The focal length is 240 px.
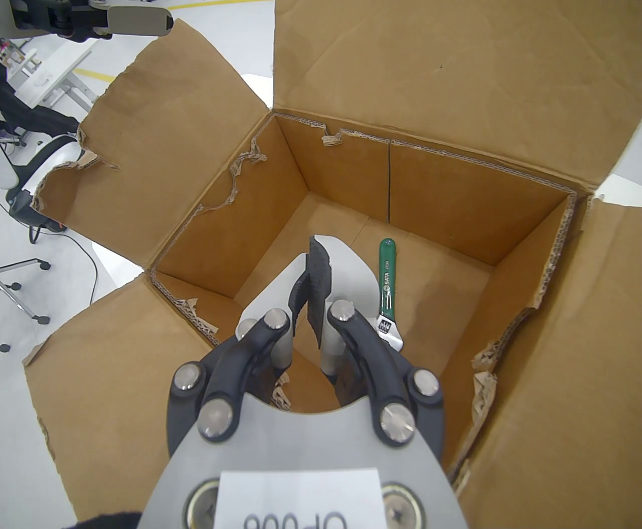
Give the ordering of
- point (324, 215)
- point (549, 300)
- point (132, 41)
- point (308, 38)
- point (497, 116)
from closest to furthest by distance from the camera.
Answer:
point (549, 300) < point (497, 116) < point (308, 38) < point (324, 215) < point (132, 41)

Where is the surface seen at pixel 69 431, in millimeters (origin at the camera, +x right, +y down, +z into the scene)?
(-164, 120, 148)

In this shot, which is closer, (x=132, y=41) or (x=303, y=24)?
(x=303, y=24)

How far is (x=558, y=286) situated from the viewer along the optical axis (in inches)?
5.17

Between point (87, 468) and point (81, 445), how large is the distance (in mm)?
17

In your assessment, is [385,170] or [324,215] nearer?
[385,170]

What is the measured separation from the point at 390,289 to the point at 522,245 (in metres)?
0.143

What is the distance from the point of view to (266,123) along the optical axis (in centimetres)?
27.6

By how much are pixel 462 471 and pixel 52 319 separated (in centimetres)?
213.1

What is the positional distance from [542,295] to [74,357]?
340mm

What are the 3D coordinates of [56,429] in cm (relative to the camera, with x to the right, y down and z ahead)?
(-17.7, 12.2, 14.9)

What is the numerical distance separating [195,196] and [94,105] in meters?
0.113

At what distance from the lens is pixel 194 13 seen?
2571 mm

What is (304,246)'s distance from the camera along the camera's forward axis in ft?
1.236

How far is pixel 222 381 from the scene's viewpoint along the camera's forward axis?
6.6 cm

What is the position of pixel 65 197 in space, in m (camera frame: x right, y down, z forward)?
(-0.221, -0.053, 0.206)

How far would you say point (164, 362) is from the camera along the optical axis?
173mm

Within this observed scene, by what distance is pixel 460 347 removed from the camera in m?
0.247

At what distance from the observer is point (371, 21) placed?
0.624ft

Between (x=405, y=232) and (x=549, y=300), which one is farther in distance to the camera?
(x=405, y=232)

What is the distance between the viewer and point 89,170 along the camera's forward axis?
208mm

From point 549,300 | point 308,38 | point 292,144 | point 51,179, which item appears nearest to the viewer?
point 549,300

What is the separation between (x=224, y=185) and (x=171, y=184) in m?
0.055
